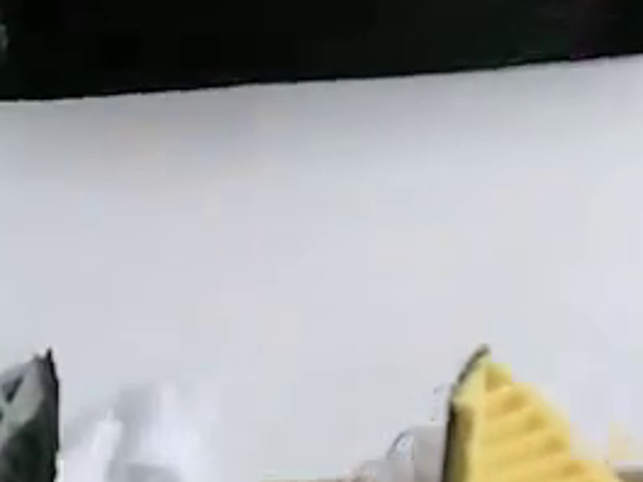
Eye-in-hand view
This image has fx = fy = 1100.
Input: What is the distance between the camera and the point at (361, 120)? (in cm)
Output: 49.8 cm.
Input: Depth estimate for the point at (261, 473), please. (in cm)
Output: Approximately 37.0 cm.
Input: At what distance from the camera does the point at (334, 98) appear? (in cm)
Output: I'd estimate 50.8 cm.
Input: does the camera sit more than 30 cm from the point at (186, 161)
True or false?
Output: true
